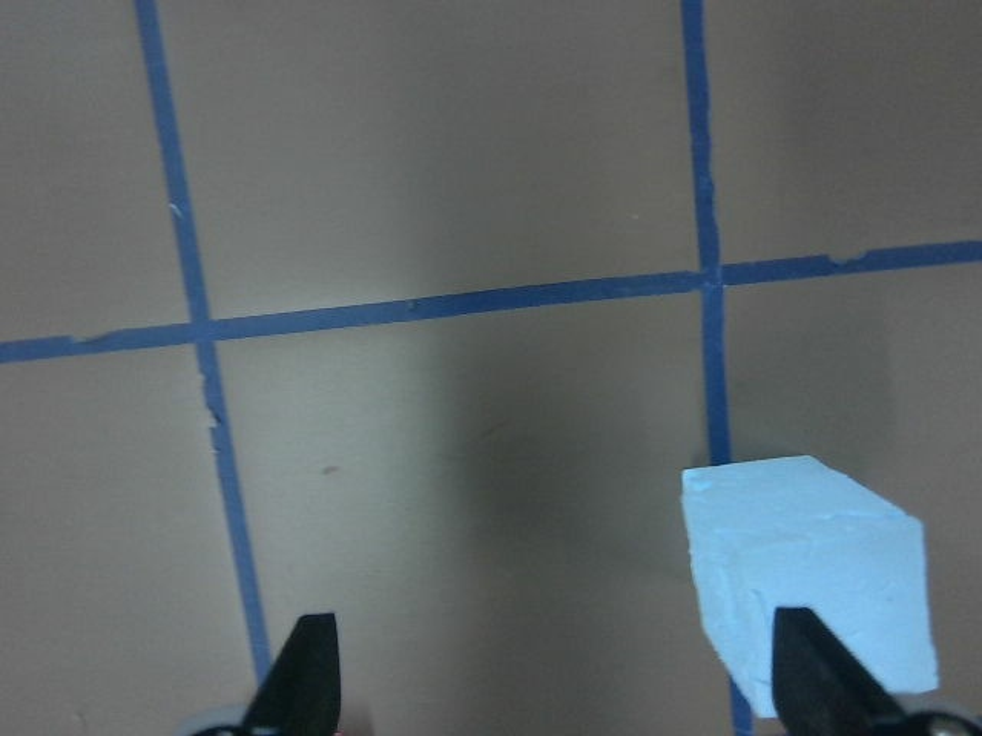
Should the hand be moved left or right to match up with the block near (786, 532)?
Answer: Right, as far as I can tell.
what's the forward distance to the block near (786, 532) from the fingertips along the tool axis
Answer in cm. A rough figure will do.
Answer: That'd be 9 centimeters.
